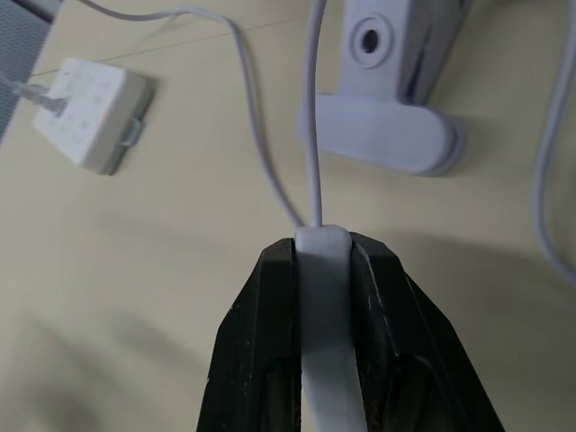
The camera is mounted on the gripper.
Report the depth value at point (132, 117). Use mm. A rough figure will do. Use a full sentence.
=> Point (132, 117) has a depth from the camera of 283 mm.
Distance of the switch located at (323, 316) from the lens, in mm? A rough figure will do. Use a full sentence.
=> Looking through the camera, the switch located at (323, 316) is about 81 mm away.
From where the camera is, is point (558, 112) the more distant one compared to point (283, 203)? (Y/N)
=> N.
